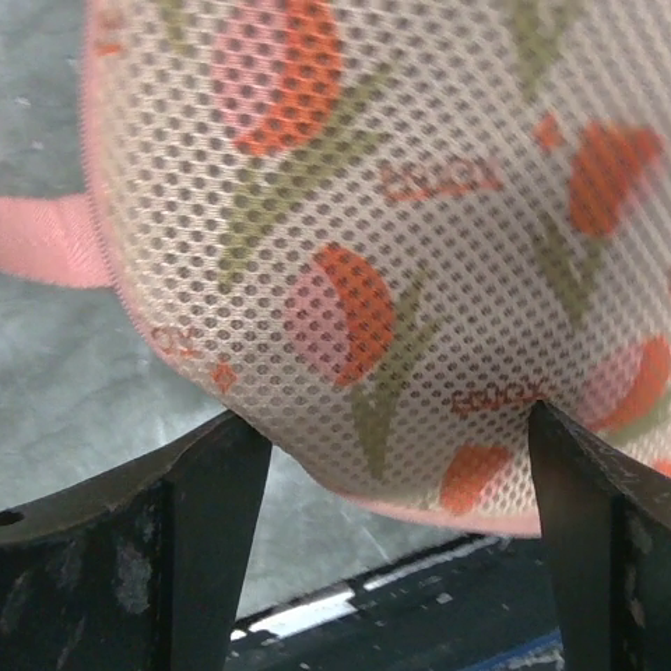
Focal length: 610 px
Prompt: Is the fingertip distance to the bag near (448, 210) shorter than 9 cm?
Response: yes

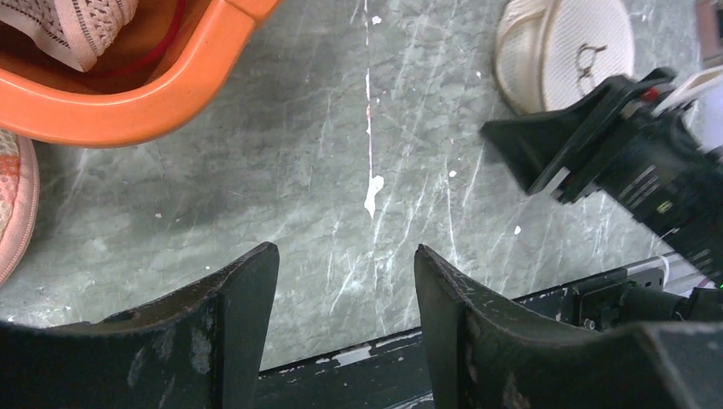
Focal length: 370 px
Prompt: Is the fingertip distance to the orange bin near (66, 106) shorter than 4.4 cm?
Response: no

